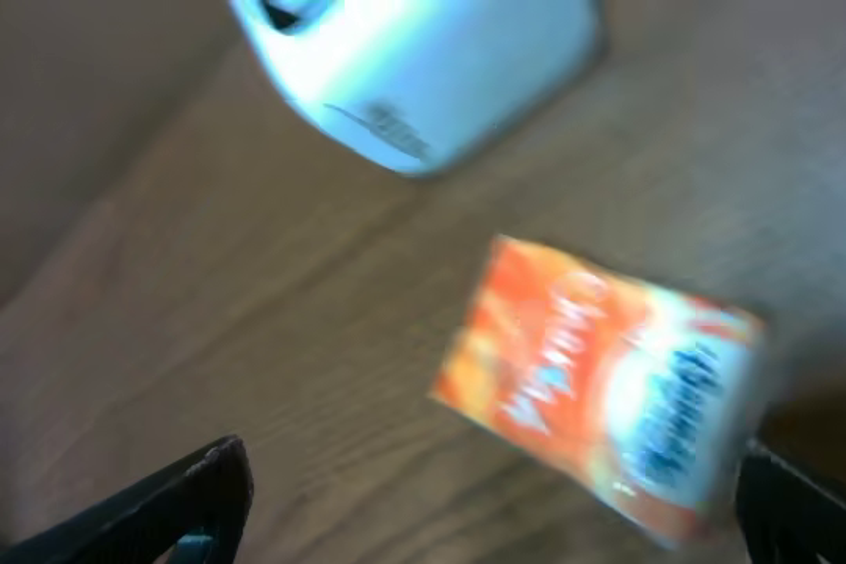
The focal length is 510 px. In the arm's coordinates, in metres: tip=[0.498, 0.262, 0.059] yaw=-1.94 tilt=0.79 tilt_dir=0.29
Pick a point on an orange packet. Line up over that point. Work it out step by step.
Orange packet: pixel (597, 376)
Where the gripper would land: (557, 445)
Offset right in the picture ≈ 0.010 m
Offset up in the picture ≈ 0.016 m
Picture right, in the arm's axes = (cos(yaw), sin(yaw)) = (cos(-1.94), sin(-1.94)) = (-0.361, -0.933)
Picture up, in the arm's axes = (-sin(yaw), cos(yaw)) = (0.933, -0.361)
Move = offset right × picture right + offset up × picture up = 0.010 × (-0.361, -0.933) + 0.016 × (0.933, -0.361) = (0.011, -0.015) m
New position = tip + move = (0.498, 0.262) + (0.011, -0.015) = (0.509, 0.247) m
Distance to move = √(0.011² + (-0.015)²) = 0.019 m
Already lined up (within 0.02 m)? 0.019 < 0.02, so yes
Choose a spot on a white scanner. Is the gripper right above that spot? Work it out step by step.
White scanner: pixel (417, 63)
Where the gripper would land: (557, 445)
Offset right in the picture ≈ -0.039 m
Offset up in the picture ≈ 0.107 m
Picture right, in the arm's axes = (cos(yaw), sin(yaw)) = (cos(-1.94), sin(-1.94)) = (-0.361, -0.933)
Picture up, in the arm's axes = (-sin(yaw), cos(yaw)) = (0.933, -0.361)
Move = offset right × picture right + offset up × picture up = -0.039 × (-0.361, -0.933) + 0.107 × (0.933, -0.361) = (0.114, -0.002) m
New position = tip + move = (0.498, 0.262) + (0.114, -0.002) = (0.612, 0.260) m
Distance to move = √(0.114² + (-0.002)²) = 0.114 m
Lined up (within 0.02 m)? 0.114 ≥ 0.02, so no
